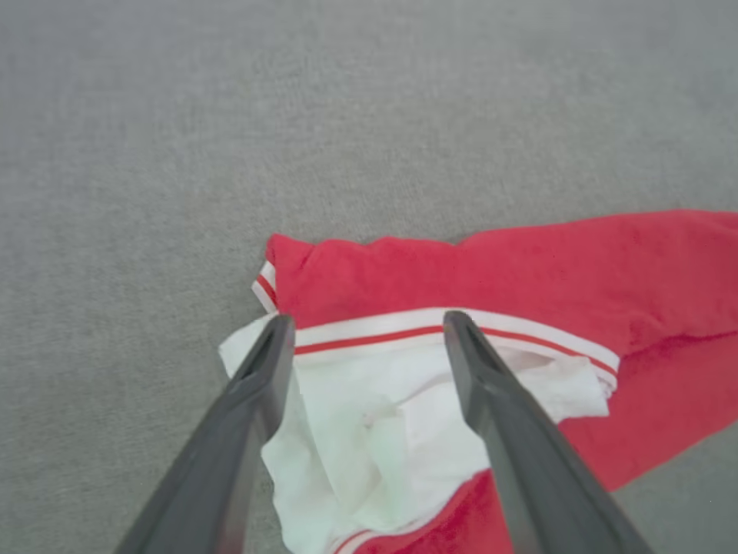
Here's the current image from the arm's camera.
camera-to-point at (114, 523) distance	16.0 centimetres
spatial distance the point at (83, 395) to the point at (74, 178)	11.2 centimetres
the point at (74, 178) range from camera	19.7 centimetres
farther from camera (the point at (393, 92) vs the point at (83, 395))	the point at (393, 92)
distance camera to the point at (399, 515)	14.5 centimetres
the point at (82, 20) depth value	23.4 centimetres
